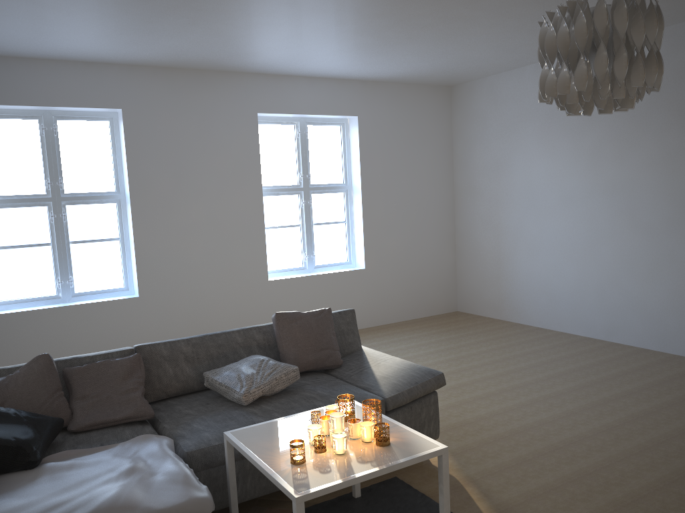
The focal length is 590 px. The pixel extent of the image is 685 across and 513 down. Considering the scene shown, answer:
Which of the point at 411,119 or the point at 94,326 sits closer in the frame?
the point at 94,326

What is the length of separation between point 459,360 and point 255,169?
2.74 meters

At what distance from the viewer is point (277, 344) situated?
3635 mm

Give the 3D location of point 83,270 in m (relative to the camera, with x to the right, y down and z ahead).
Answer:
(-2.39, 0.05, 5.49)

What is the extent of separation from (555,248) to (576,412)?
2557 mm

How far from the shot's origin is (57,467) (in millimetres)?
2441

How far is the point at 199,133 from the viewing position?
569cm

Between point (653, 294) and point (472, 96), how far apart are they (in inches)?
120

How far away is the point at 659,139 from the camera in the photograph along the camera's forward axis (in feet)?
16.7

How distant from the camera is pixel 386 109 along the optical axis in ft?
22.2

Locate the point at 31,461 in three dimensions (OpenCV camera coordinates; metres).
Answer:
(-1.28, 0.80, 2.43)

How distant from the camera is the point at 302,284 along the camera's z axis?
251 inches

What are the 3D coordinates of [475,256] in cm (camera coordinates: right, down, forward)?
(161, -11, 718)

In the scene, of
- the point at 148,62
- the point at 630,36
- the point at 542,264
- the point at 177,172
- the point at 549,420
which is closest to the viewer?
the point at 630,36

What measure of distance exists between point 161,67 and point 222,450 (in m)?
4.00

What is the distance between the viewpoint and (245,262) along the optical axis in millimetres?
6029

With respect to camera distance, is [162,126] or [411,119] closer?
[162,126]

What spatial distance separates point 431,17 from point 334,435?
326 centimetres

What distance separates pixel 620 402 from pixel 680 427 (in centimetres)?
49

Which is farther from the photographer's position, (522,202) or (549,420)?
(522,202)

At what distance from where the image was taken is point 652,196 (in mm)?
5206

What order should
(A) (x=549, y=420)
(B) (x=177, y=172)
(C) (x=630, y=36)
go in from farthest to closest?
(B) (x=177, y=172), (A) (x=549, y=420), (C) (x=630, y=36)

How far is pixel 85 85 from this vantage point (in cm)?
515
